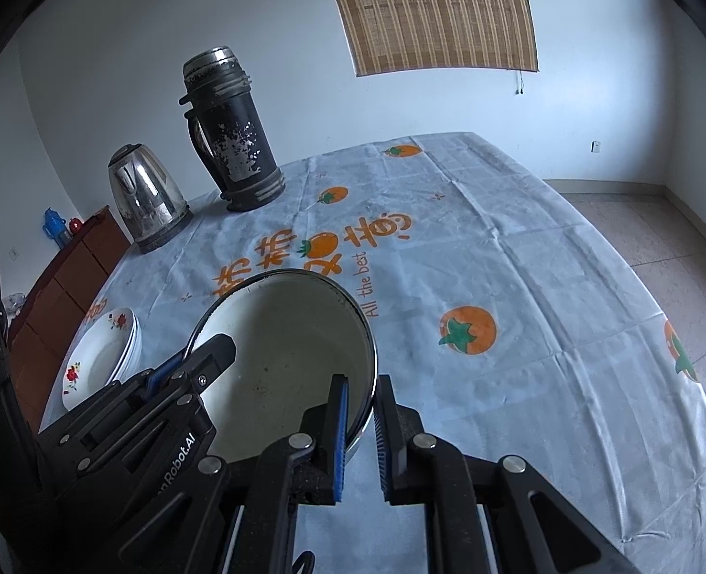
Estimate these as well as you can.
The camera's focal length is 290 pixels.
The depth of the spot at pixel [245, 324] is 16 cm.
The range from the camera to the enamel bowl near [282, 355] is 15 cm.
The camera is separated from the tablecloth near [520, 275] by 28 cm.
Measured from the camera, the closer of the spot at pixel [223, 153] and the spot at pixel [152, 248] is the spot at pixel [223, 153].
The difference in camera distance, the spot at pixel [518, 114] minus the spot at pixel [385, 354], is 122 cm.
